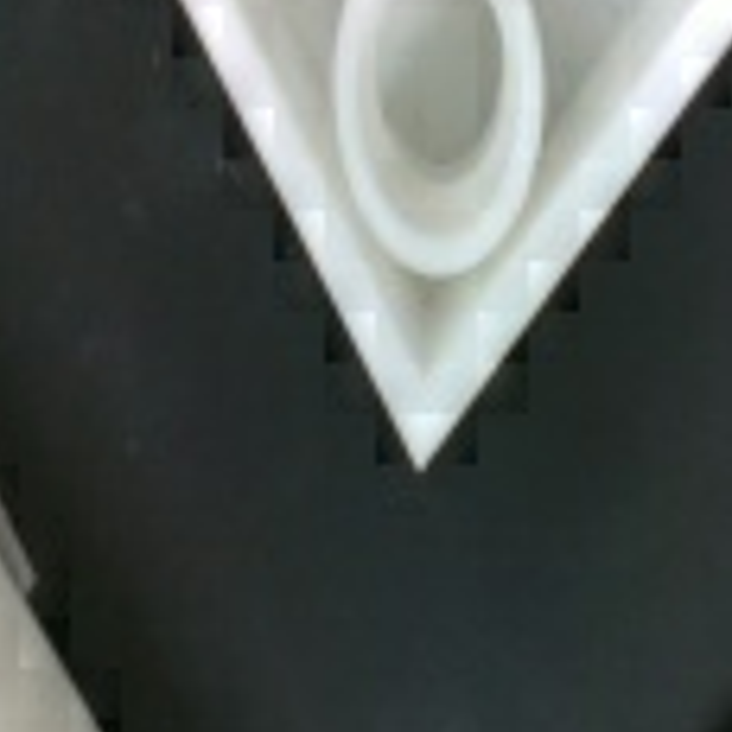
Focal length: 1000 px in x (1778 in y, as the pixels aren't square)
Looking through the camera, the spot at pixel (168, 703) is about 21 centimetres away.
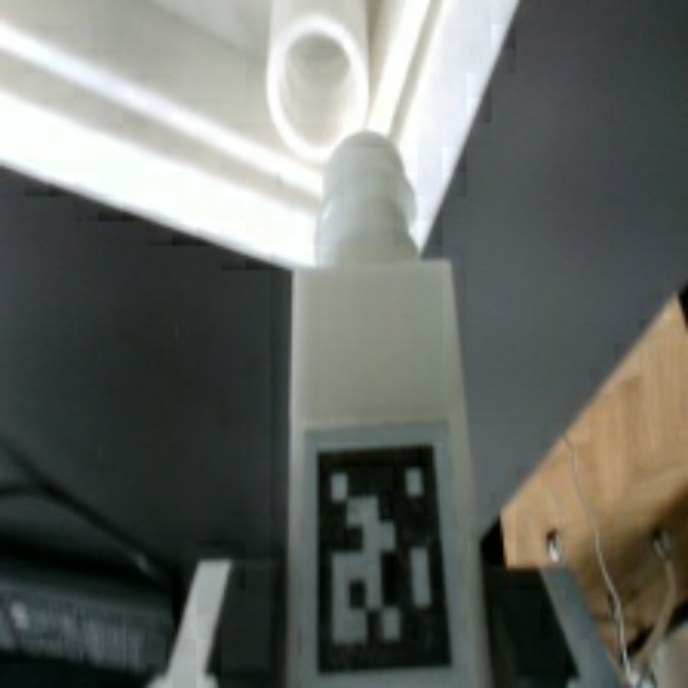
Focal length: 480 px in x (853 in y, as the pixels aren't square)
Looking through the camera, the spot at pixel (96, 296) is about 25 centimetres away.
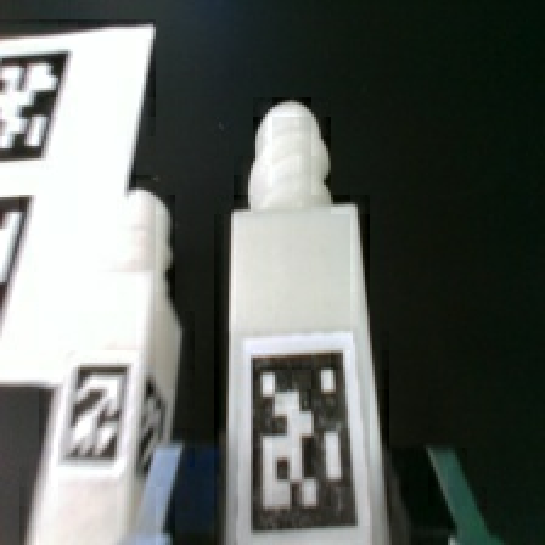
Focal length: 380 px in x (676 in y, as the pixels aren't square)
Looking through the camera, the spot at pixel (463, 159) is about 18 centimetres away.
